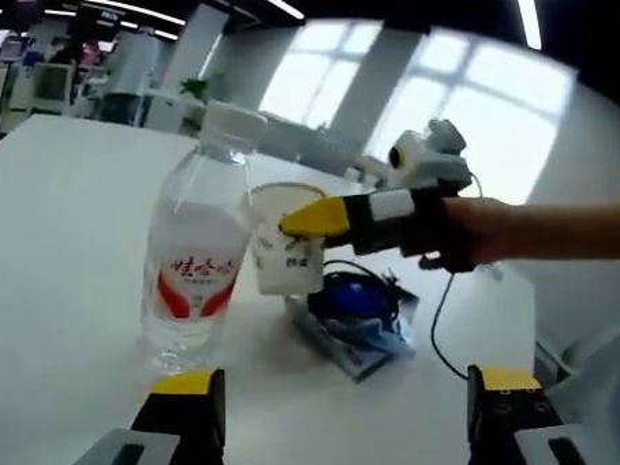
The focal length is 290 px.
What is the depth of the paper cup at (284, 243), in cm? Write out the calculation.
True span ≈ 8.6 cm
Edge pixels: (284, 183), (284, 295)
Span in pixels = 295 - 183 = 112 px
Distance from the camera = focal length · true span / span in pixels = 290 · 8.6 / 112 = 22.3 cm
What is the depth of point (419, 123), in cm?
268.5
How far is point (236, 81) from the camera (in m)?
4.476
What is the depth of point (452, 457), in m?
0.194
